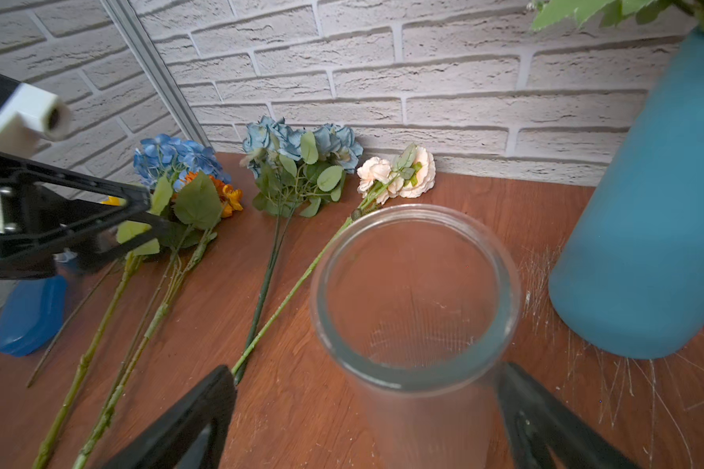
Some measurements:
Relative to my fingertips, how far to the side is the blue vase @ (661, 255) (millimeters)? Answer in JSON. Use signs: + is right. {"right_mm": 189}
What is the remaining forward travel for the fingers to reach the blue vase @ (661, 255) (millimeters)? Answer in JSON. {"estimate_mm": 78}
